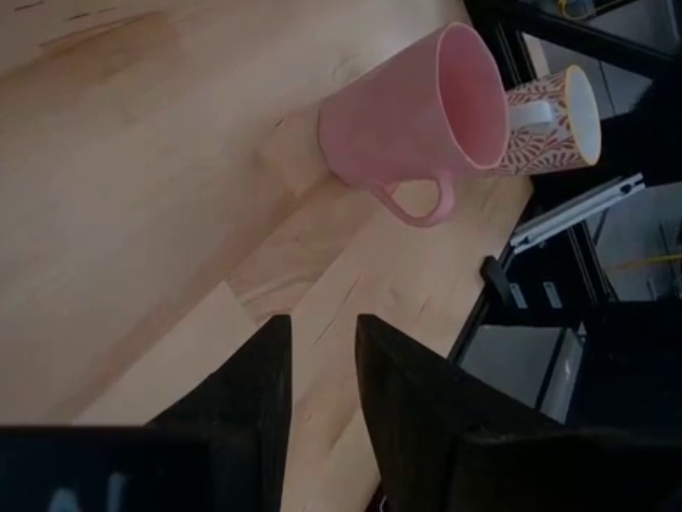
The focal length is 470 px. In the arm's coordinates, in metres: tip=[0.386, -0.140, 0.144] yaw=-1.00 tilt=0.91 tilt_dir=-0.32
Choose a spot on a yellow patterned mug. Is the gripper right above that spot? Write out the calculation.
Yellow patterned mug: at (557, 146)
Spot straight below the gripper: (81, 338)
Gap right in the image ≈ 0.324 m
Gap up in the image ≈ 0.155 m
Image right, in the arm's axes = (cos(yaw), sin(yaw)) = (cos(-1.00), sin(-1.00)) = (0.540, -0.841)
Image up, in the arm's axes = (-sin(yaw), cos(yaw)) = (0.841, 0.540)
Move = gap right × image right + gap up × image up = 0.324 × (0.540, -0.841) + 0.155 × (0.841, 0.540) = (0.305, -0.189) m
Target = tip + move = (0.386, -0.140) + (0.305, -0.189) = (0.691, -0.329) m
Distance to move = √(0.305² + (-0.189)²) = 0.359 m
Lined up (within 0.02 m)? 0.359 ≥ 0.02, so no
